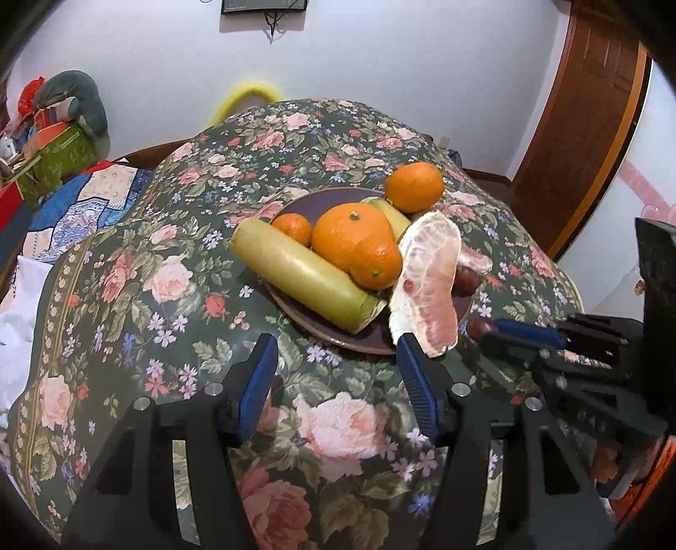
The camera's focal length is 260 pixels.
If the long pale yellow-green gourd-like fruit near (290, 266) were moved slightly leftward in the frame, would it get farther from the peeled pomelo segment near (421, 302) in the image?
Answer:
yes
If this image were rotated 180 degrees, on which side of the peeled pomelo segment near (421, 302) would the long pale yellow-green gourd-like fruit near (290, 266) be, right or left?
Answer:
right
